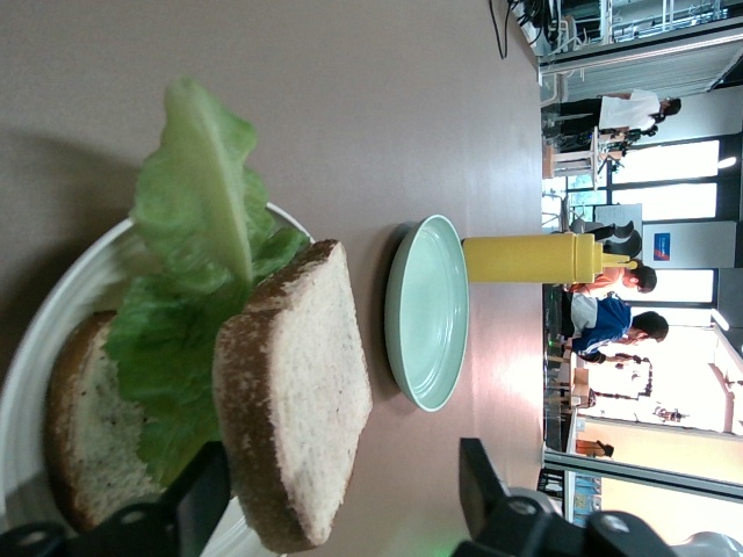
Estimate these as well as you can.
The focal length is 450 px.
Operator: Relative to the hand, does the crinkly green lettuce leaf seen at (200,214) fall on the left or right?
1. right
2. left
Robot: 2
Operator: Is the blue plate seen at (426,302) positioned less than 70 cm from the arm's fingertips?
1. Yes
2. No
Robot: 1
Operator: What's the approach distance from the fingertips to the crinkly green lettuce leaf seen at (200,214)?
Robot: 17 mm.
